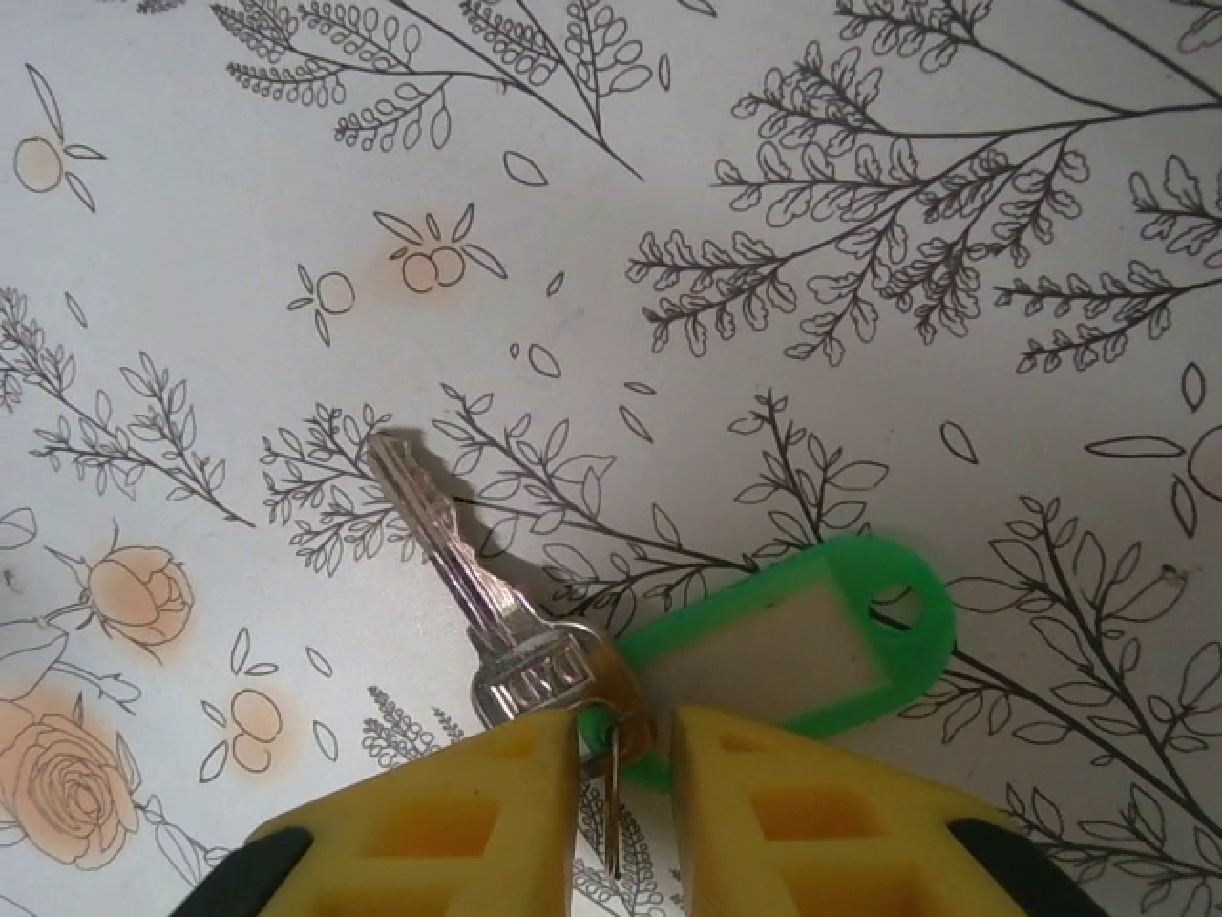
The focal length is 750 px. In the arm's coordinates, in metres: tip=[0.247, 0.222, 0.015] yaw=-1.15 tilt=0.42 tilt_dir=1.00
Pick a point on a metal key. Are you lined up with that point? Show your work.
Metal key: pixel (541, 663)
Spot straight below the gripper: (630, 732)
Offset right in the picture ≈ -0.012 m
Offset up in the picture ≈ 0.008 m
Picture right, in the arm's axes = (cos(yaw), sin(yaw)) = (cos(-1.15), sin(-1.15)) = (0.408, -0.913)
Picture up, in the arm's axes = (-sin(yaw), cos(yaw)) = (0.913, 0.408)
Move = offset right * picture right + offset up * picture up = -0.012 * (0.408, -0.913) + 0.008 * (0.913, 0.408) = (0.002, 0.014) m
Goal = tip + move = (0.247, 0.222) + (0.002, 0.014) = (0.249, 0.236) m
Length of the move = sqrt(0.002^2 + 0.014^2) = 0.014 m
Lined up (within 0.02 m)? 0.014 < 0.02, so yes
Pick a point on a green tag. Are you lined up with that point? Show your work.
Green tag: pixel (787, 648)
Spot straight below the gripper: (630, 732)
Offset right in the picture ≈ 0.020 m
Offset up in the picture ≈ 0.012 m
Picture right, in the arm's axes = (cos(yaw), sin(yaw)) = (cos(-1.15), sin(-1.15)) = (0.408, -0.913)
Picture up, in the arm's axes = (-sin(yaw), cos(yaw)) = (0.913, 0.408)
Move = offset right * picture right + offset up * picture up = 0.020 * (0.408, -0.913) + 0.012 * (0.913, 0.408) = (0.019, -0.013) m
Goal = tip + move = (0.247, 0.222) + (0.019, -0.013) = (0.266, 0.209) m
Length of the move = sqrt(0.019^2 + (-0.013)^2) = 0.023 m
Lined up (within 0.02 m)? 0.023 >= 0.02, so no
